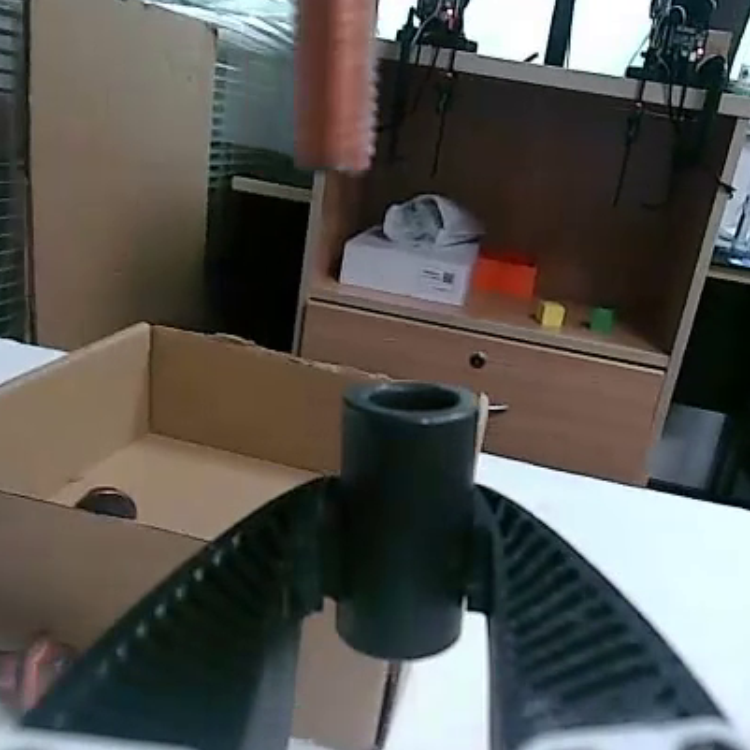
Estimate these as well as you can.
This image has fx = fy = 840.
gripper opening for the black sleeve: 1.9 cm.
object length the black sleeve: 4.0 cm.
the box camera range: 33.6 cm.
